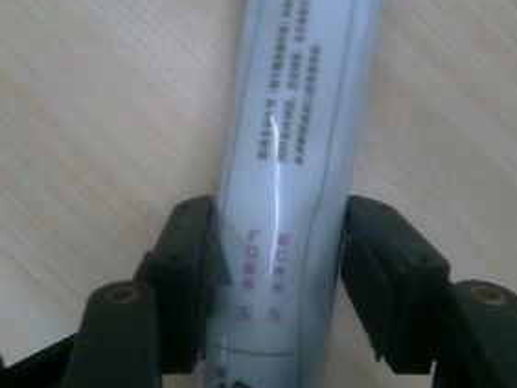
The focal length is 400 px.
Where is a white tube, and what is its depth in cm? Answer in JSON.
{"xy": [310, 24], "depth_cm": 10.2}
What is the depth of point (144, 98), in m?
0.121
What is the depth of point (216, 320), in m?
0.083
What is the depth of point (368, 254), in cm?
7.9
